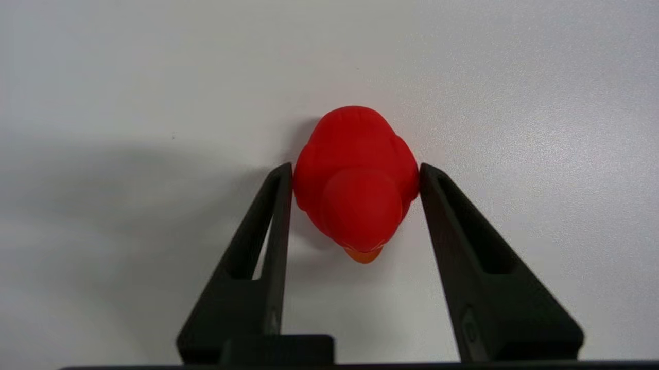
distance from camera to the surface at (589, 258), in meters?
=> ~0.138 meters
Does the camera see the surface at (558, 313) at a greater distance than the surface at (394, 311)?
=> no
I'd like the distance from the camera to the surface at (628, 294). Report lengths in meters.
=> ~0.138 meters
The surface at (394, 311) from the surface at (524, 147), distance, in meters?
=> ~0.088 meters
